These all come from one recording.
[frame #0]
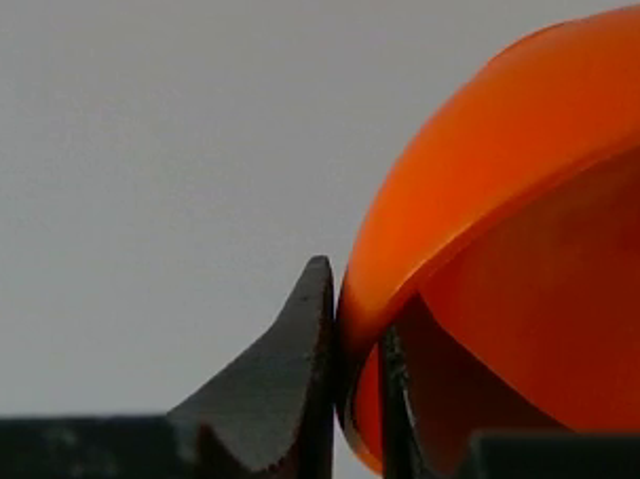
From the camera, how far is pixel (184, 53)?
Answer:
0.393 m
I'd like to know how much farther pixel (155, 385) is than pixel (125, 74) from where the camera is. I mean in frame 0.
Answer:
0.131 m
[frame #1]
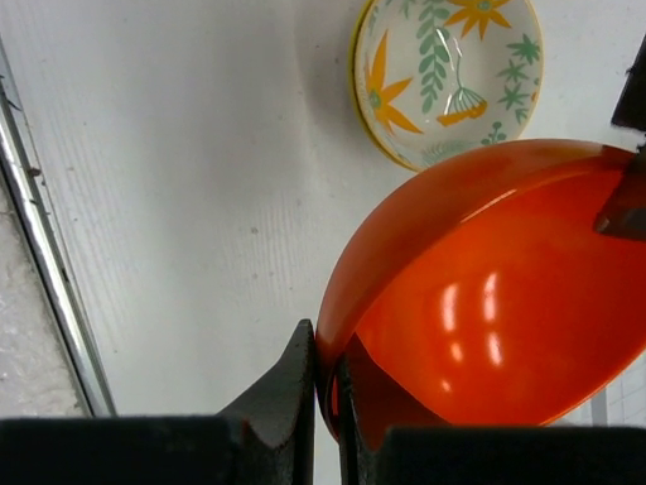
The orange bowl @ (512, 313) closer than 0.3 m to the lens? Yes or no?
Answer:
yes
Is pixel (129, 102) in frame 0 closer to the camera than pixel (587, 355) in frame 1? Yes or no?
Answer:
no
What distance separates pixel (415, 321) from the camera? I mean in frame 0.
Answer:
0.111 m
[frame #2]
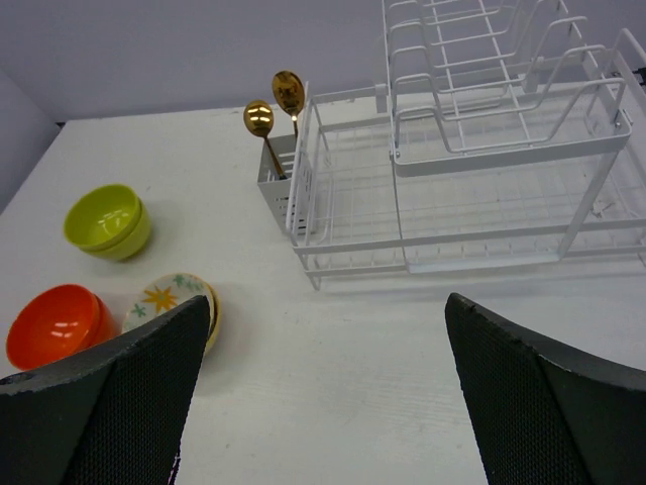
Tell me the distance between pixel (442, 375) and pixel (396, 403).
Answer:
0.060 m
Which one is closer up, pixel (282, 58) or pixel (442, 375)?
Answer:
pixel (442, 375)
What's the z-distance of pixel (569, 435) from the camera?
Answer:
0.073 m
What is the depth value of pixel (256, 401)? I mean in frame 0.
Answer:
0.086 m
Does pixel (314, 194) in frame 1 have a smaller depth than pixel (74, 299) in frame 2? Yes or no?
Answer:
yes
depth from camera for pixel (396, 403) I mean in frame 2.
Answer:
0.428 m
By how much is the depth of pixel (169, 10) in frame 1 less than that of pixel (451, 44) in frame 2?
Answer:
0.353 m
